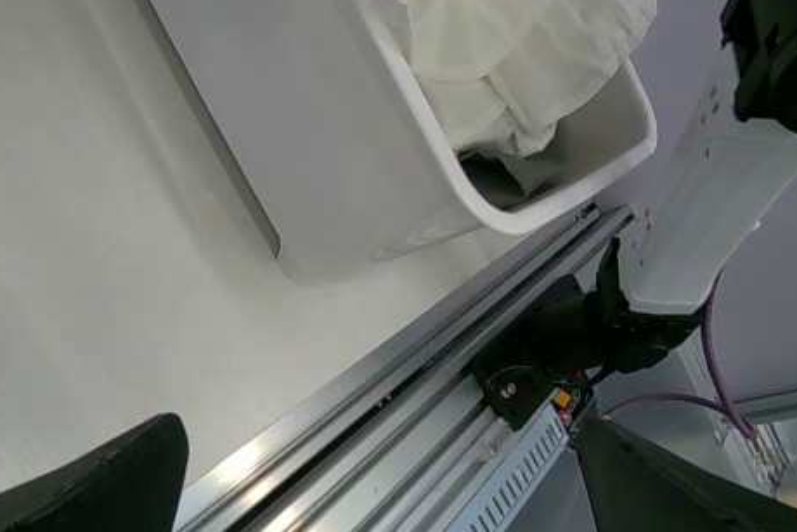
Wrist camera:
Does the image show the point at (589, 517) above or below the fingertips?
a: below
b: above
a
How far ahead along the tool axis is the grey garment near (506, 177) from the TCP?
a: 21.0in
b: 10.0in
b
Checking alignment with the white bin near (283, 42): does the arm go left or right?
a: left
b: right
a
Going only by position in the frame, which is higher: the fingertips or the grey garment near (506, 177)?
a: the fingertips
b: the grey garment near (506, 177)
b
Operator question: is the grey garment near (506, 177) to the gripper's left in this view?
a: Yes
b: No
b
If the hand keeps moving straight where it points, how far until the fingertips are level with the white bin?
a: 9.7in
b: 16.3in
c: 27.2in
a
